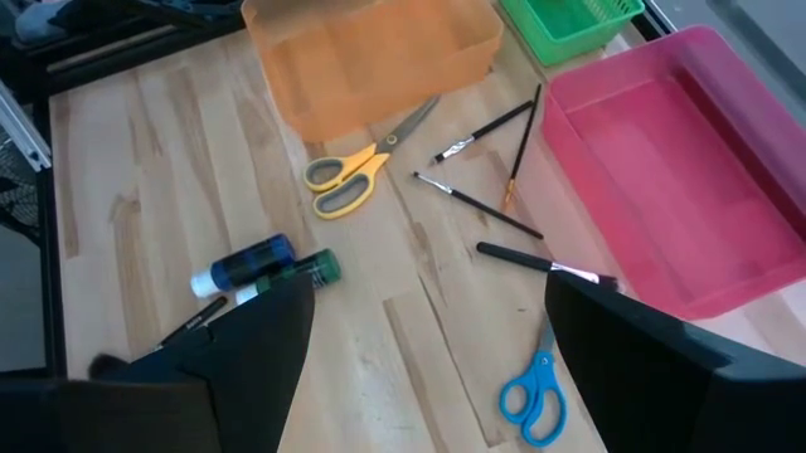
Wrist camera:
how to center the jaws on the blue scissors located at (x=535, y=381)? left or right, up or down, how much
Use a full sentence.
Answer: For the TCP to aim directly at the blue scissors located at (x=535, y=381), the required in-plane correction is 110 millimetres right and 207 millimetres down.
How deep is the blue scissors located at (x=535, y=381) relative to the fingertips, in the gripper's pointing direction? Use a full sentence.
Answer: Depth-wise, along the approach, the blue scissors located at (x=535, y=381) lies in front of the fingers by 198 millimetres.
